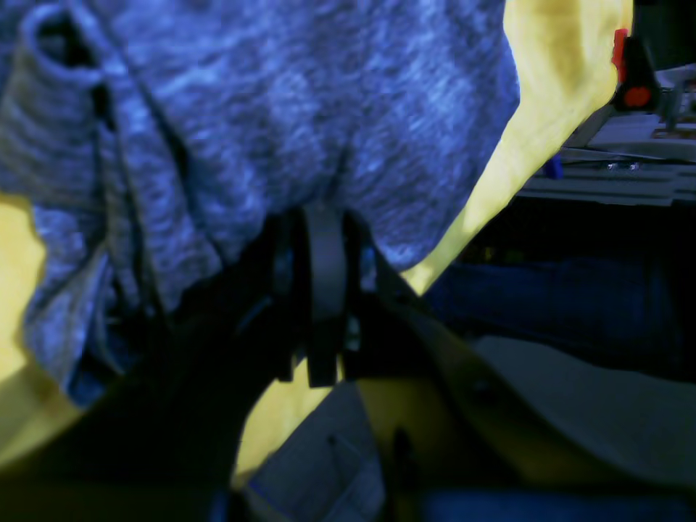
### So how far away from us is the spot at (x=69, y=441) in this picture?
It's 2.0 inches away.

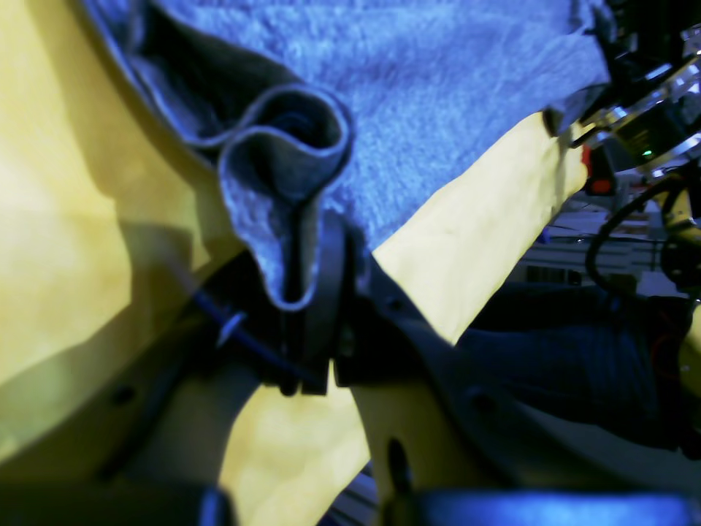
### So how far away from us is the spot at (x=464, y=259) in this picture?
It's 11.2 inches away.

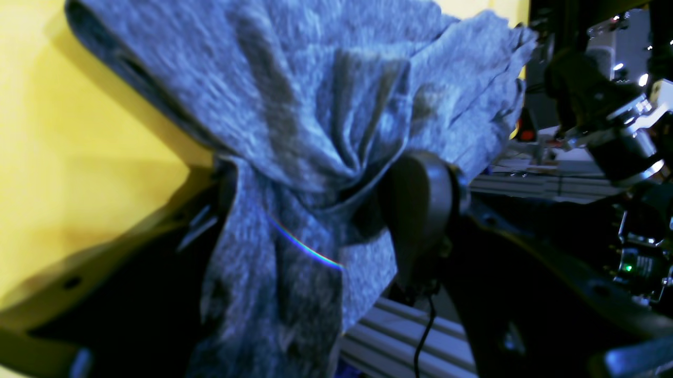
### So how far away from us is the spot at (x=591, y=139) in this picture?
It's 15.2 inches away.

